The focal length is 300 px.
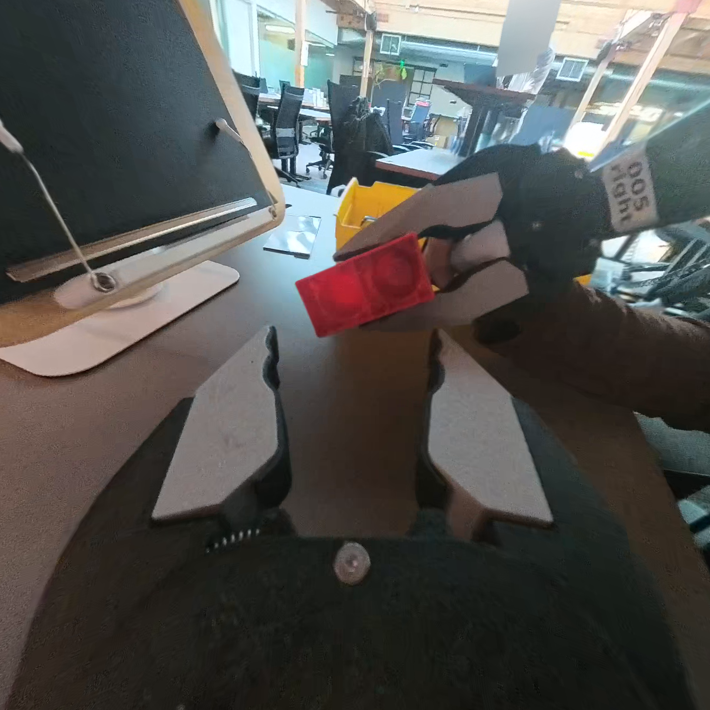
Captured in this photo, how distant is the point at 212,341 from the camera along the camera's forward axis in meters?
0.285

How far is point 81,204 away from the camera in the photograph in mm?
182

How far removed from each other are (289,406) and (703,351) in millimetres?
372

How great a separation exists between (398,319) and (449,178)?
80 mm

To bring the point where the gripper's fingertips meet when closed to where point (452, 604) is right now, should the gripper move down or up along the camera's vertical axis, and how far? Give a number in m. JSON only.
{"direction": "down", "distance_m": 0.052}

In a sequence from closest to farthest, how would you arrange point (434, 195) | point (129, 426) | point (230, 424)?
1. point (230, 424)
2. point (434, 195)
3. point (129, 426)

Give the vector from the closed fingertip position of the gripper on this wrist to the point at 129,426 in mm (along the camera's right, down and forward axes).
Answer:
(-156, 64, 54)

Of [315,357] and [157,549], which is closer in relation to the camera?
[157,549]

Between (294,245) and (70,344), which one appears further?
(294,245)

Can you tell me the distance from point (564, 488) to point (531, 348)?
257 millimetres

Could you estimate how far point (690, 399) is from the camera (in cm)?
27.9

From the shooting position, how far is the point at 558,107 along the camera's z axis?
15.761 feet

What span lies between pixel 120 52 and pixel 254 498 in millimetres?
328

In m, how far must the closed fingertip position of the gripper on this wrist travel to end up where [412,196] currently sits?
0.076

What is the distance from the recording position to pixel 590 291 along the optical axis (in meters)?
0.271

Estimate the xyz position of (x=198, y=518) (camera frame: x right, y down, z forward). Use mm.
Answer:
(-32, 33, 60)

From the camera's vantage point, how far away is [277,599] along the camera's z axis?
46 millimetres

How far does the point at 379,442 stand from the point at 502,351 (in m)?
0.180

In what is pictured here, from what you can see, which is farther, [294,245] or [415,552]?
[294,245]

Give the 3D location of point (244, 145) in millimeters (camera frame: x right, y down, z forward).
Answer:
(-118, -224, 319)

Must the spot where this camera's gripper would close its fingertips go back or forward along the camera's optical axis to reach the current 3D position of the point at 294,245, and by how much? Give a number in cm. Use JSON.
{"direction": "forward", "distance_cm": 33.6}

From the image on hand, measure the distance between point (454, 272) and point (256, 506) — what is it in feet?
0.652

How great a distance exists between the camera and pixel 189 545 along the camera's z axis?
0.056 metres

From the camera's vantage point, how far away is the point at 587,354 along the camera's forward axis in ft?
0.912

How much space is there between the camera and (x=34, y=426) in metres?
0.197

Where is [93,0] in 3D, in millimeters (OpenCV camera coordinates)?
(-181, -245, 206)

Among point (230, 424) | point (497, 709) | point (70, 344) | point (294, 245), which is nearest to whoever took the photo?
point (497, 709)
